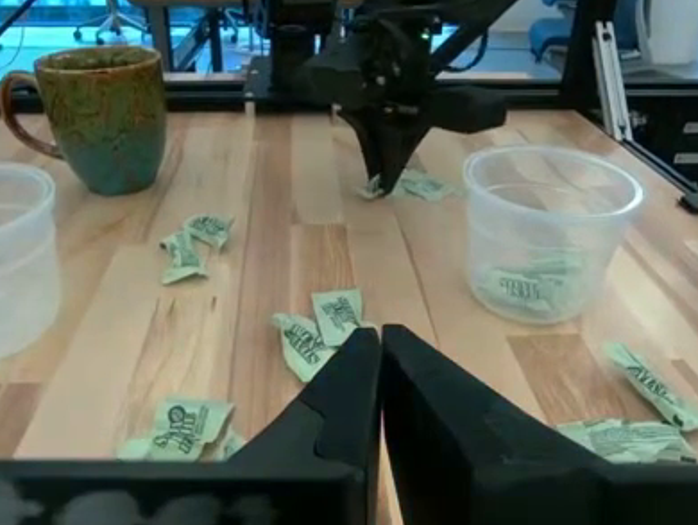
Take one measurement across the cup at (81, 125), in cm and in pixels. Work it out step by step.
True span ≈ 12.4 cm
Opposite edges: (81, 49), (81, 180)
Span in pixels = 180 - 49 = 131 px
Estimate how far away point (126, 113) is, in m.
0.494
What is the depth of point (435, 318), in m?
0.382
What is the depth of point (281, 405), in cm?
31.4
